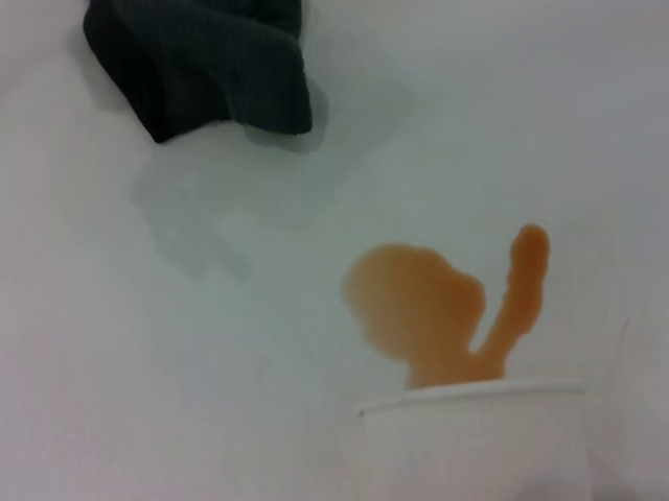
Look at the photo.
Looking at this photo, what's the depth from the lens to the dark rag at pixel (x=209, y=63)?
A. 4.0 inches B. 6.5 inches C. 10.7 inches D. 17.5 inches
C
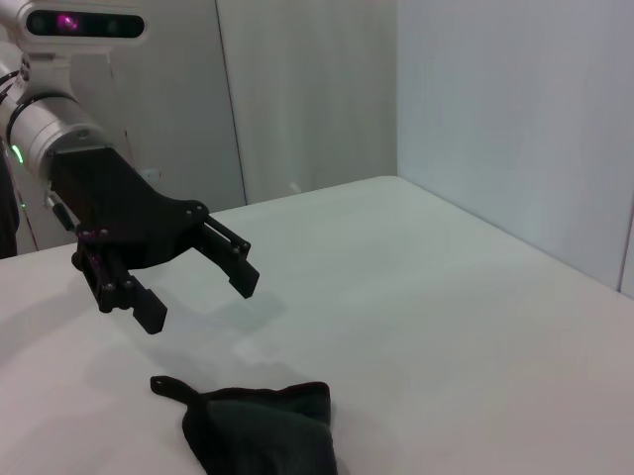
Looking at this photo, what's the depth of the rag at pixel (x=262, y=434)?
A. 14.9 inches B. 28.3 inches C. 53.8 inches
A
